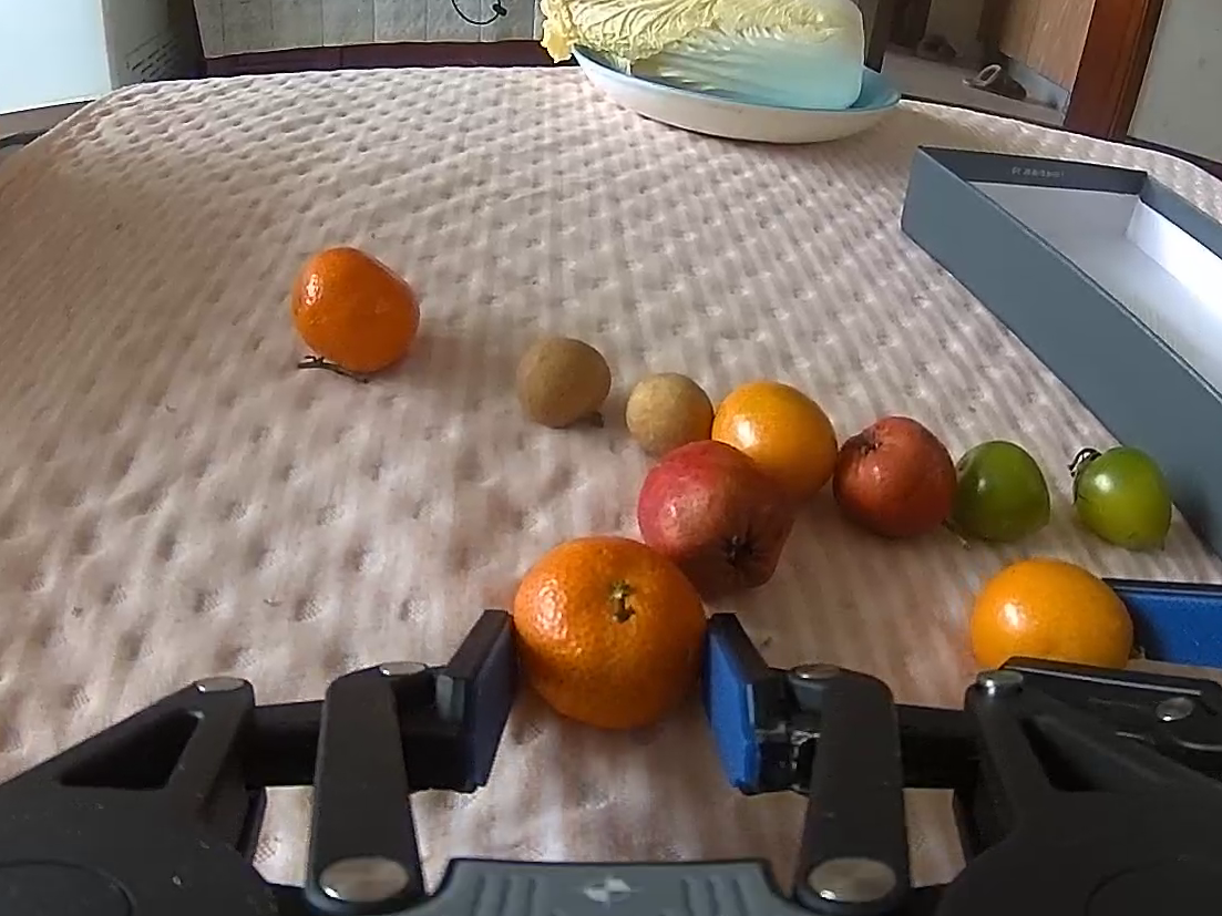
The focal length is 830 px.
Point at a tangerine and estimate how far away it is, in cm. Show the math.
Position in the image: (609, 623)
Opposite edges: (609, 537), (609, 728)
Apparent size = 728 − 537 = 191 px
Actual size ≈ 3.5 cm
Depth = focal length × actual size ÷ apparent size = 830 × 3.5 ÷ 191 = 15.2 cm
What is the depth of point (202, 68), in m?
1.763
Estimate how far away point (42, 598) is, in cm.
16.4
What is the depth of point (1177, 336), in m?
0.317
